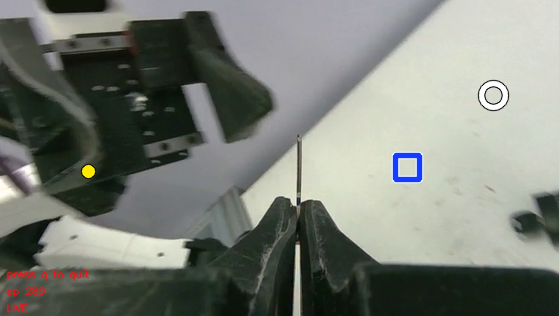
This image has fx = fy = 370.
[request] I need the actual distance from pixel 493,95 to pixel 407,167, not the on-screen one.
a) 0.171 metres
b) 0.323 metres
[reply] a
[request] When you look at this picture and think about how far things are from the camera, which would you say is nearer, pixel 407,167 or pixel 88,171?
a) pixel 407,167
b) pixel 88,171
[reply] b
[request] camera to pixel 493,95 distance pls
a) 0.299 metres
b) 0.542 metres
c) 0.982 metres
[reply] b
